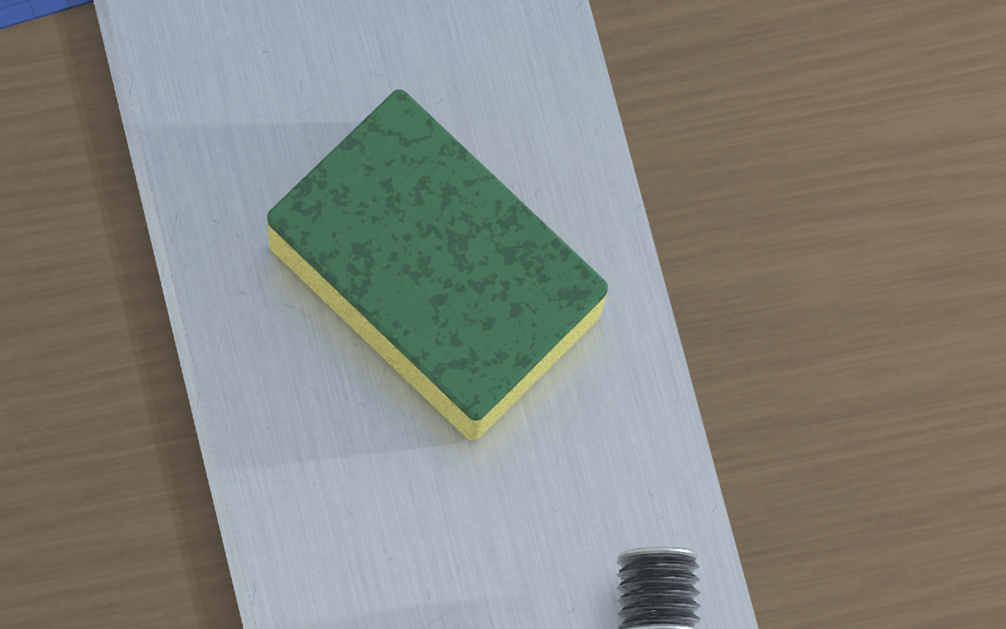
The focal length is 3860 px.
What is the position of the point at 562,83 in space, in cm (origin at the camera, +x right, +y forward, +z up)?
(1.9, 125.9, 7.5)

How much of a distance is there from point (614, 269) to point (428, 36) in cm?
9.8

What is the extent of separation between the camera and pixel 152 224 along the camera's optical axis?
4.887ft

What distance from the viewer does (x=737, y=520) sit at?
147.9 cm

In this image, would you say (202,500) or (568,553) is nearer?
(568,553)

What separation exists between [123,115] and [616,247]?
0.318 metres

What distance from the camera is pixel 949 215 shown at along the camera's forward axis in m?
1.512

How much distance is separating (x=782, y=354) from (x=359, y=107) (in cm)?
29.9

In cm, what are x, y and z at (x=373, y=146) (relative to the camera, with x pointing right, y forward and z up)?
(-4.1, 121.4, 5.3)

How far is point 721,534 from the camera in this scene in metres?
1.225

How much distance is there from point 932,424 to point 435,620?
339 millimetres

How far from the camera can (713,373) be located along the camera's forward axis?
149.3 cm

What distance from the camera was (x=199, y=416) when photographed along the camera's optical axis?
1472 millimetres

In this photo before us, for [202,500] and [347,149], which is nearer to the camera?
[347,149]

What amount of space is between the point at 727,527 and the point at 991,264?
0.319 meters

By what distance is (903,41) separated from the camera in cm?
152.9

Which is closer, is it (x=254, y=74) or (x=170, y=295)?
(x=254, y=74)

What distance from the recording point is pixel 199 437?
57.87 inches

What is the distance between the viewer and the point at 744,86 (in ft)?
4.993

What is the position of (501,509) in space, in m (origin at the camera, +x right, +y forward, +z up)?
(0.000, 1.224, -0.062)

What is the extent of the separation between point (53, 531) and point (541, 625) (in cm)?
31.2
